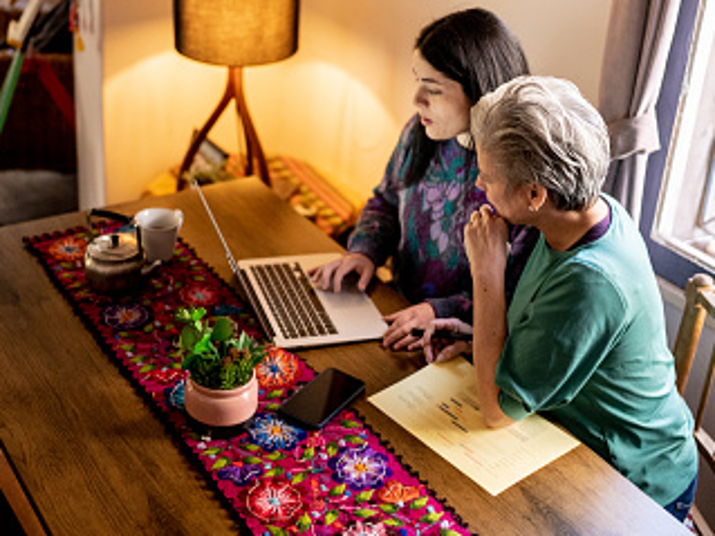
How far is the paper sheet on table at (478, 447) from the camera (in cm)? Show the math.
Endpoints: (367, 399), (578, 445)
True size: about 35.8 cm
Size in pixels = sqrt((578 - 367)^2 + (445 - 399)^2) = 216 px
Focal length: about 1000 px
Depth = focal length * true size / size in pixels = 1000 * 35.8 / 216 = 165.7 cm
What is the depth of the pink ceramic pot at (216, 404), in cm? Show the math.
Endpoints: (183, 401), (258, 401)
True size: about 12.0 cm
Size in pixels = 258 - 183 = 75 px
Depth = focal length * true size / size in pixels = 1000 * 12.0 / 75 = 160.0 cm
